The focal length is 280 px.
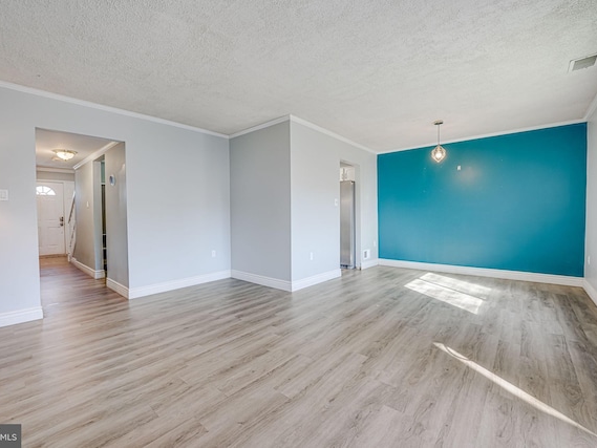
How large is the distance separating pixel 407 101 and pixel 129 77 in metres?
3.23

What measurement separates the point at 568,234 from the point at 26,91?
7.62m

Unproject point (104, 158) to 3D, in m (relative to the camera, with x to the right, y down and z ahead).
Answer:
(-3.47, -1.16, 4.81)

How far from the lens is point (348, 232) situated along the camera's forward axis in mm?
6002

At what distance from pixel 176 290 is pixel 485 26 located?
181 inches

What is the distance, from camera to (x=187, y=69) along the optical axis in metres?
2.69

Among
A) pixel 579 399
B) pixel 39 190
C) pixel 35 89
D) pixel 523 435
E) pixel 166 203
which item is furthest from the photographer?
pixel 39 190

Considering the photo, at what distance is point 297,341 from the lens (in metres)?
2.59

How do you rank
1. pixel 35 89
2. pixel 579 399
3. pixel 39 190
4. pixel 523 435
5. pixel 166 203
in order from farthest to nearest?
pixel 39 190 > pixel 166 203 > pixel 35 89 > pixel 579 399 > pixel 523 435

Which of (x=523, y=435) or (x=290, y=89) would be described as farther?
(x=290, y=89)

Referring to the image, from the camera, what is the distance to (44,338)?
8.31ft

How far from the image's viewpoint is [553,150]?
475 centimetres

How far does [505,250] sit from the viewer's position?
16.9 ft

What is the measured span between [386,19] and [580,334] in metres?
3.35

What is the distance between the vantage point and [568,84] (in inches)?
129

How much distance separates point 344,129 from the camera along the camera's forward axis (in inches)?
189

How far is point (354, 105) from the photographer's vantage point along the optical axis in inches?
146

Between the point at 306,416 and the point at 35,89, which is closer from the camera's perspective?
the point at 306,416

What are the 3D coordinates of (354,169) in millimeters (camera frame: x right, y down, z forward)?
(1167, -1164, 6036)

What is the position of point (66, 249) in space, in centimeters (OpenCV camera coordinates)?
(-687, 74, 791)

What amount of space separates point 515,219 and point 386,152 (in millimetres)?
2729

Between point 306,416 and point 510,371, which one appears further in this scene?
point 510,371

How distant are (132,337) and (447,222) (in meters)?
5.59
